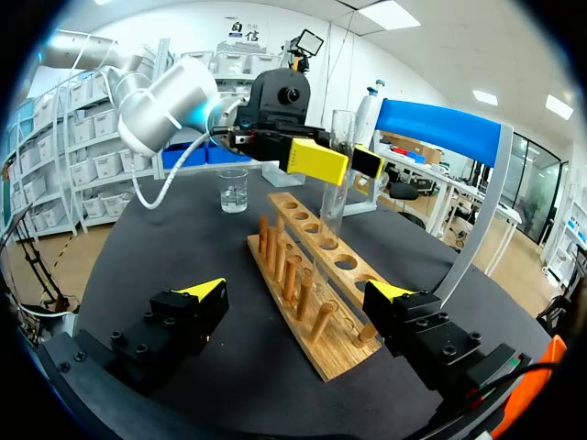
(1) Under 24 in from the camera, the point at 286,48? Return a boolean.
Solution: false
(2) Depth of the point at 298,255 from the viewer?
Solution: 282 mm
